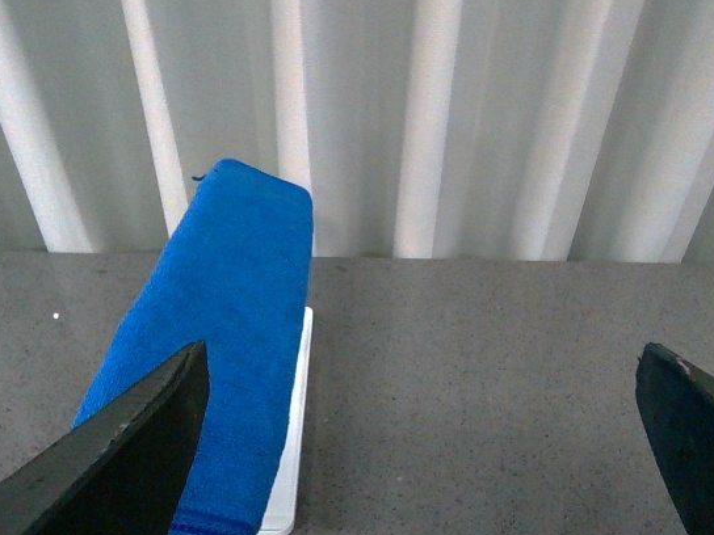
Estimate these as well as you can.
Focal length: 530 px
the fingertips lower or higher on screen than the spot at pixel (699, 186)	lower
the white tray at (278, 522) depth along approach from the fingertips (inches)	5.8
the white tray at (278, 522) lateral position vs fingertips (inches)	left by 2.9
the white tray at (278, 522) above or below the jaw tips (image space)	below
